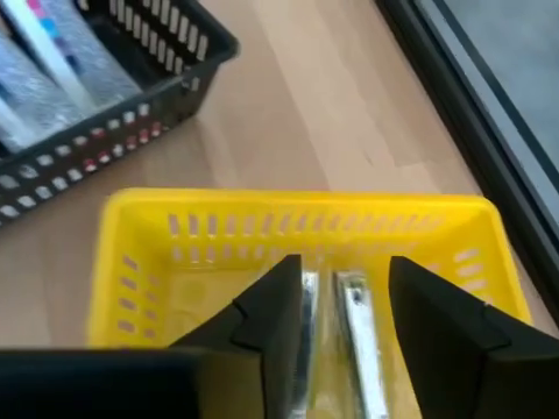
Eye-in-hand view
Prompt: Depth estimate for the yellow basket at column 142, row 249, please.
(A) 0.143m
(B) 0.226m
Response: A

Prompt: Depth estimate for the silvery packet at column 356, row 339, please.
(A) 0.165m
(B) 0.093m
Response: A

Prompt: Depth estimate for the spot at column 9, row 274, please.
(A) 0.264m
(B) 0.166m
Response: B

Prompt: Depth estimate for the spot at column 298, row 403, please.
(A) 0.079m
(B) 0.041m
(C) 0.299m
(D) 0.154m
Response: D

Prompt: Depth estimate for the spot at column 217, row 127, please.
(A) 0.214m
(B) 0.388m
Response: A

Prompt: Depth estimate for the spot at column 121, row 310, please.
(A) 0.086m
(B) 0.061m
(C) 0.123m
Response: C

